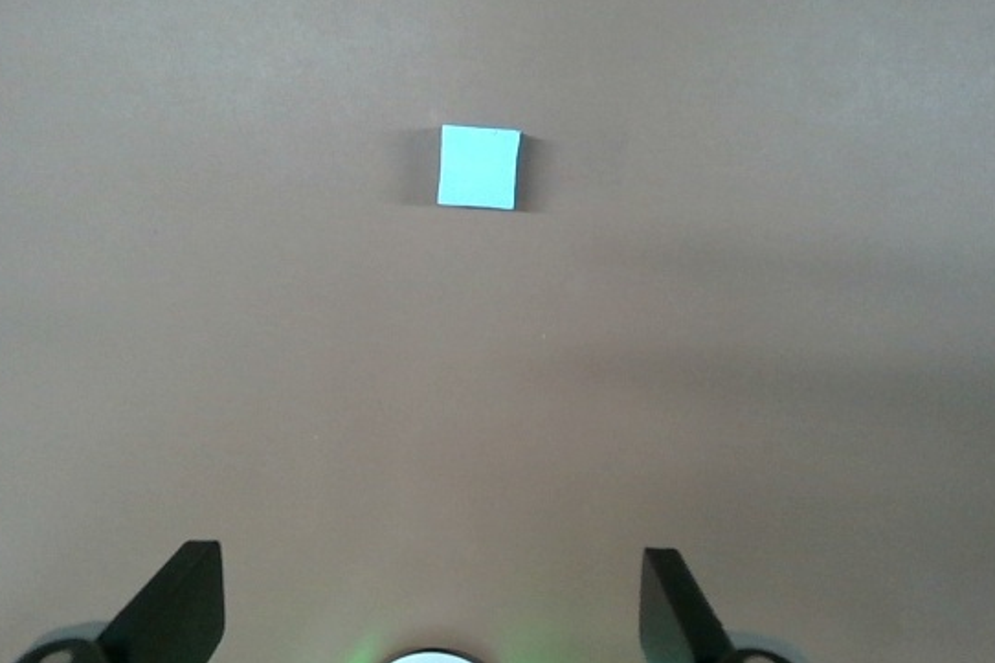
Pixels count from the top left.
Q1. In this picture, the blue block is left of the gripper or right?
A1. right

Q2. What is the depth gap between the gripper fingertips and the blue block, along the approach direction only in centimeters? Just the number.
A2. 38.6

